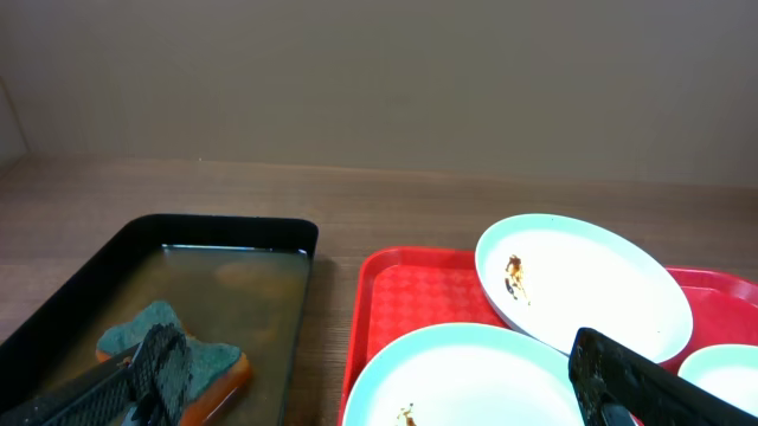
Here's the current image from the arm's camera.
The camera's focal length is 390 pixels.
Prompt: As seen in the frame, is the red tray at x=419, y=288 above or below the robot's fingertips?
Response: above

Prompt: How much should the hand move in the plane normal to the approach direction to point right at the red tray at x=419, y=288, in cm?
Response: right: 3.8 centimetres, down: 15.2 centimetres

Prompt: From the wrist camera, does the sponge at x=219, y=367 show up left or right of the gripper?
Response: left

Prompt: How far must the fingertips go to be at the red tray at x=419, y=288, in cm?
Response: 27.5 centimetres

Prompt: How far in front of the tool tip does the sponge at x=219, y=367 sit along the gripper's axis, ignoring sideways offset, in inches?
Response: 4.2 inches

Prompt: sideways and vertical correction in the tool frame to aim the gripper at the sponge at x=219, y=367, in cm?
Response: left: 10.2 centimetres, down: 12.5 centimetres

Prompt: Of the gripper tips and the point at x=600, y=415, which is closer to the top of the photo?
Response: the gripper tips

